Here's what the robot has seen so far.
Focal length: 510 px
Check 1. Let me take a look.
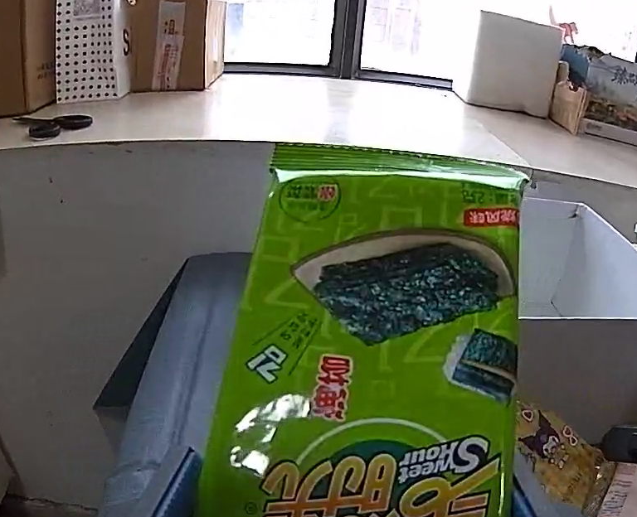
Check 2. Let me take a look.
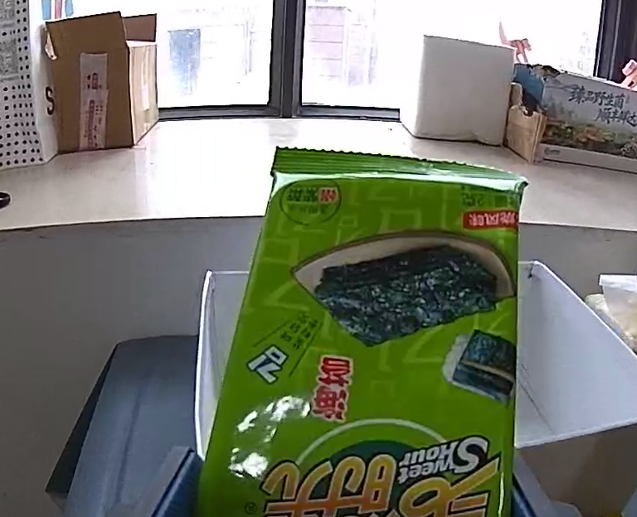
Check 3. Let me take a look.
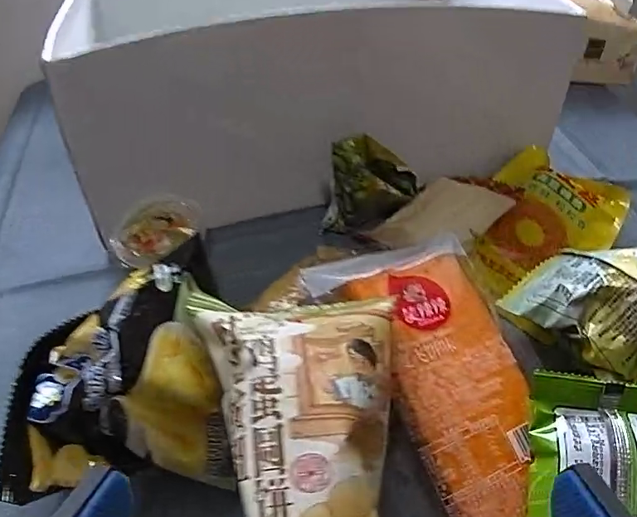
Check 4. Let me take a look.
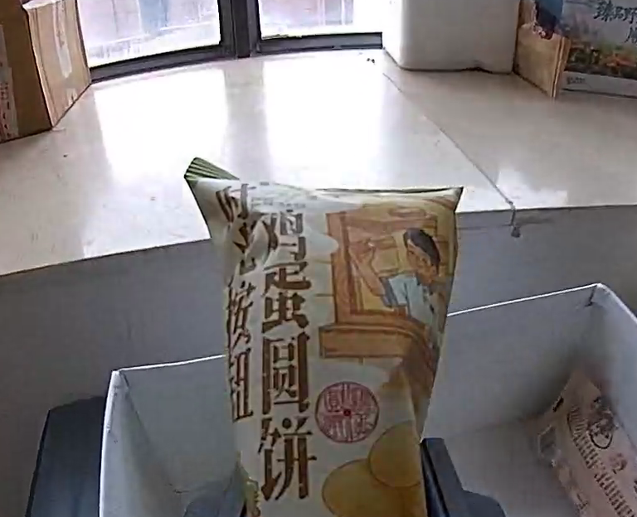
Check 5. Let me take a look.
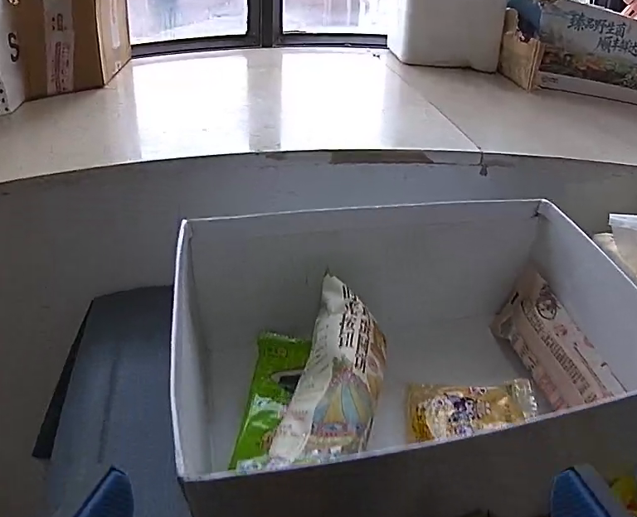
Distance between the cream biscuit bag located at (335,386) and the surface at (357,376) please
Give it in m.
0.016 meters.
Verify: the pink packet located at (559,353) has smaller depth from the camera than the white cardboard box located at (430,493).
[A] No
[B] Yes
A
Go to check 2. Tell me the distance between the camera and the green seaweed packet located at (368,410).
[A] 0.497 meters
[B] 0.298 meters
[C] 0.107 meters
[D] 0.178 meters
C
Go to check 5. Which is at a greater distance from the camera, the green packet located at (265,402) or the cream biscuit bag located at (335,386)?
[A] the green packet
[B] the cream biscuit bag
A
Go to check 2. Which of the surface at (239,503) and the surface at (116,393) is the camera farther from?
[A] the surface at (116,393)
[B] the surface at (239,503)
A
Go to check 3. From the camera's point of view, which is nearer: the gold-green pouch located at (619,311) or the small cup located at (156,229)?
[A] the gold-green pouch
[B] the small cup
A
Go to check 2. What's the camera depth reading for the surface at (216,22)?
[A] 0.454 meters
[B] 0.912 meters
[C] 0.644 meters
B
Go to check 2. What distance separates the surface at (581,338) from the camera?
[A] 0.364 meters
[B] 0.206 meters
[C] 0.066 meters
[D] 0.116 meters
A
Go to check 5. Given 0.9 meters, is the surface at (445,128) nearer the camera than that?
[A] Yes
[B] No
A
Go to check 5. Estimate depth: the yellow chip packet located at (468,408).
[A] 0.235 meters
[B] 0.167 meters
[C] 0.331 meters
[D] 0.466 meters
C
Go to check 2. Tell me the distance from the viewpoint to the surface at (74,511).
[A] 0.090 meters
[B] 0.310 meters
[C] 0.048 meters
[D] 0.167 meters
B
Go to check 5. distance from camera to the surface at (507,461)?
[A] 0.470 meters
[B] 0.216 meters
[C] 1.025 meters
B
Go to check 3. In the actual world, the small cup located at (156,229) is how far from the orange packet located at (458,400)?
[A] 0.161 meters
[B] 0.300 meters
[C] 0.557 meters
A
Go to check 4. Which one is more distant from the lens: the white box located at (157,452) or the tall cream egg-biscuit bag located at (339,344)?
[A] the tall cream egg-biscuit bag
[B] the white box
B
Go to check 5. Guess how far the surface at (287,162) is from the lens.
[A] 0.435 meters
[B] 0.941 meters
A
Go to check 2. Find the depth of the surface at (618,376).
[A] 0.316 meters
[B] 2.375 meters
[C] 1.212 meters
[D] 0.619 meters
A
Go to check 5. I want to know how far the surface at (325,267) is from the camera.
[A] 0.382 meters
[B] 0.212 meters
A
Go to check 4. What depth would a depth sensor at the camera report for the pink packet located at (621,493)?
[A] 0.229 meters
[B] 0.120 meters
A
